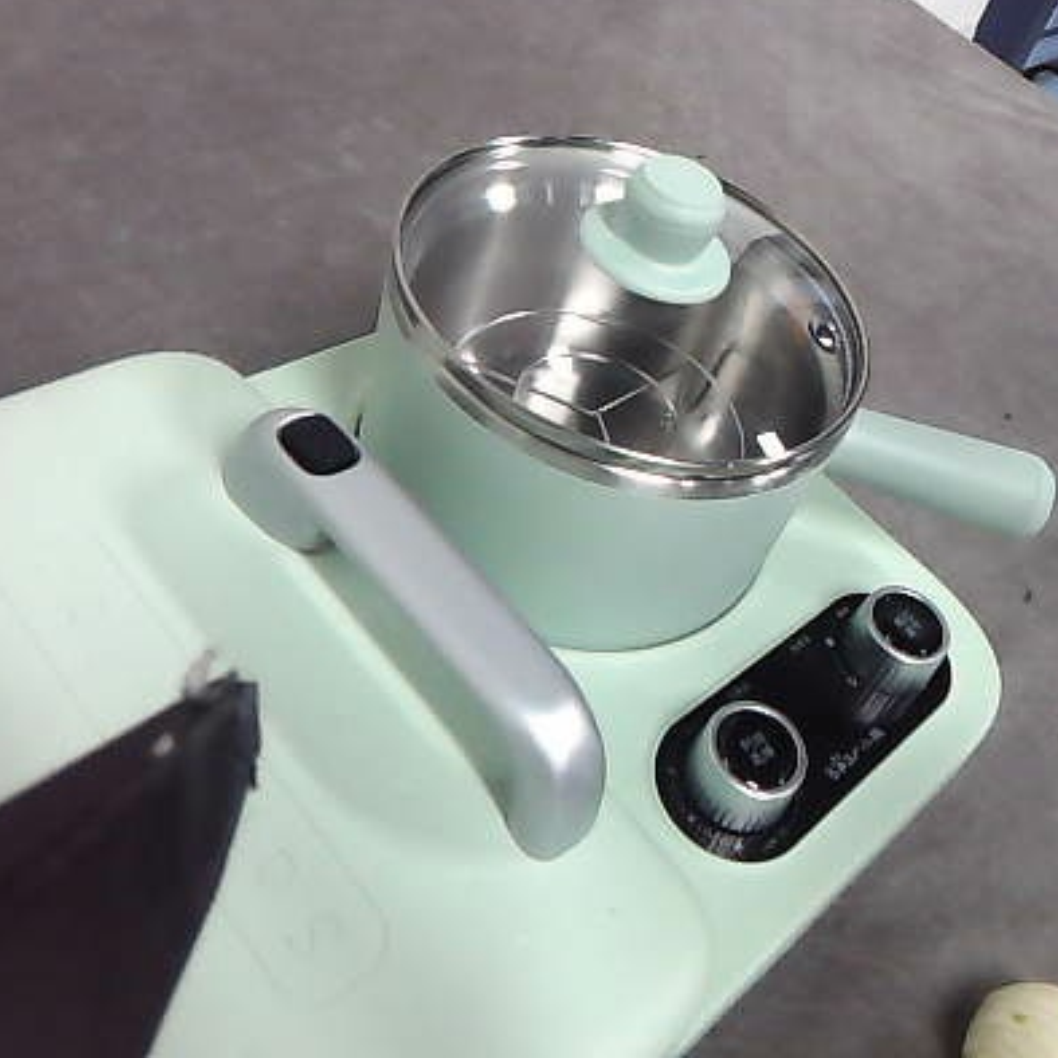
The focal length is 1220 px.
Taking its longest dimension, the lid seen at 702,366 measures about 15.2 cm.
